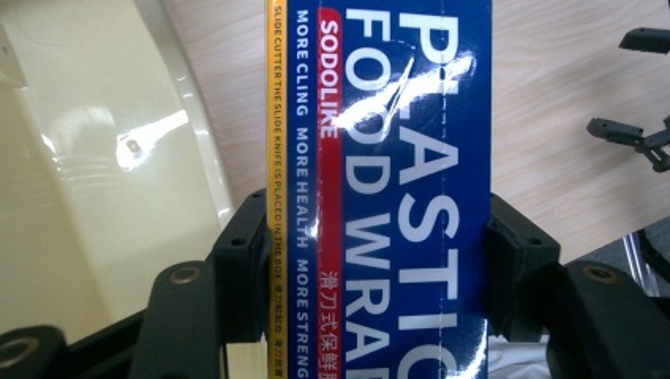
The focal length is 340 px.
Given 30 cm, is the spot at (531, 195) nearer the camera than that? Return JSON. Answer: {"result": false}
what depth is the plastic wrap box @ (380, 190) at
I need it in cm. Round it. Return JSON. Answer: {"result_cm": 8}
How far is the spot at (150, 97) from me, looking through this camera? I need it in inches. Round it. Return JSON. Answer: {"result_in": 12}
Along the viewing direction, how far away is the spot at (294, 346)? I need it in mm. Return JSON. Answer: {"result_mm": 80}
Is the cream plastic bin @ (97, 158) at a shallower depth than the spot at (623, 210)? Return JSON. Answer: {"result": true}
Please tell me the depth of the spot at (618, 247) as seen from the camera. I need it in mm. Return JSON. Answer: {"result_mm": 980}
